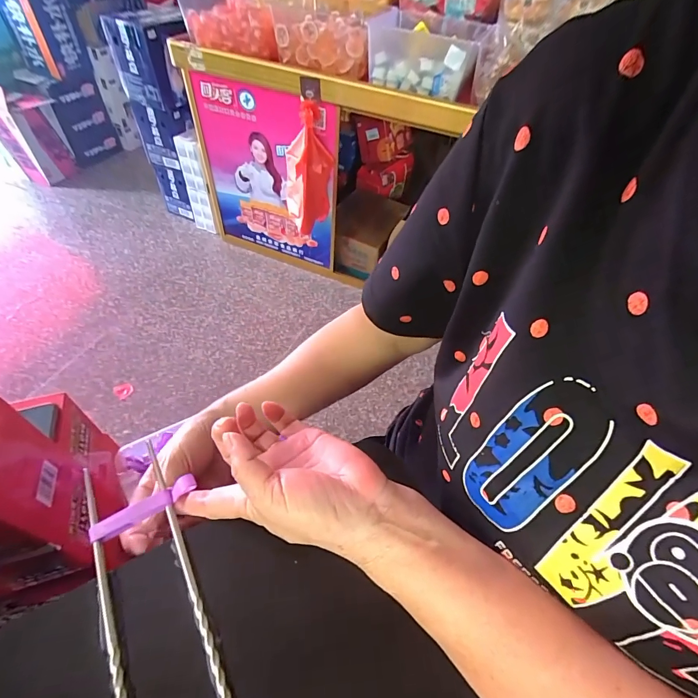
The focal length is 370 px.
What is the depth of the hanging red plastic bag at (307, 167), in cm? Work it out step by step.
Edge pixels: (309, 99), (309, 236)
Actual span ≈ 45.2 cm
Apparent span = 236 − 99 = 137 px
Depth = focal length × actual span ÷ apparent span = 370 × 45.2 ÷ 137 = 122.1 cm
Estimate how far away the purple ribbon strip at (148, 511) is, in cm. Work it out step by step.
Edge pixels: (89, 539), (195, 481)
Actual span ≈ 8.6 cm
Apparent span = √((195 − 89)² + (539 − 481)²) = 121 px
Depth = focal length × actual span ÷ apparent span = 370 × 8.6 ÷ 121 = 26.3 cm
